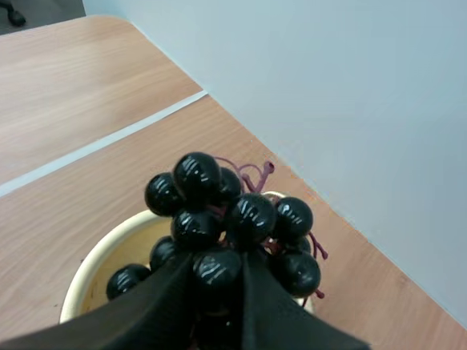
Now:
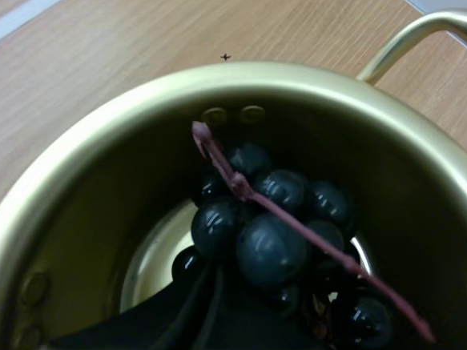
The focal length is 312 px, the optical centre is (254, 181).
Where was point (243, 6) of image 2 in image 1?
hidden
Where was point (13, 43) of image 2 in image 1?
[68, 170]
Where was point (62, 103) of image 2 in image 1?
[92, 205]
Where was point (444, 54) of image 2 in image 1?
[307, 196]
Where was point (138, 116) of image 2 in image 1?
[151, 219]
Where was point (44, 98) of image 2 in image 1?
[82, 202]
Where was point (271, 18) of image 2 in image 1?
hidden
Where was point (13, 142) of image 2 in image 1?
[60, 225]
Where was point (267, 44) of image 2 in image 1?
hidden
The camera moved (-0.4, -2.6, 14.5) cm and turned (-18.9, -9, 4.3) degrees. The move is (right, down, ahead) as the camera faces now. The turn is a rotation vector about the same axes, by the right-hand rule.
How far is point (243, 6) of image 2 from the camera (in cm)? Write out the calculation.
Same point in image 1: hidden, so can't triangulate
Depth by eye: about 19.5 cm
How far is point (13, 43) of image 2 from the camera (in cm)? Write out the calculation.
Same point in image 1: (68, 170)
Lens distortion: small
Corrected for the turn = (68, 170) rotated by (18.9, 9, -4.3) degrees = (117, 79)
Disparity in x = 117 - 13 = 104 px
Pixels from centre = 117 - 254 = -137 px
Depth = (focal length * move right - pixels from centre * move ahead) / disparity = (312 * (-0.4) - (-137) * 14.5) / 104 = (-124.8 - (-1986.5)) / 104 = 1861.7 / 104 = 17.9 cm
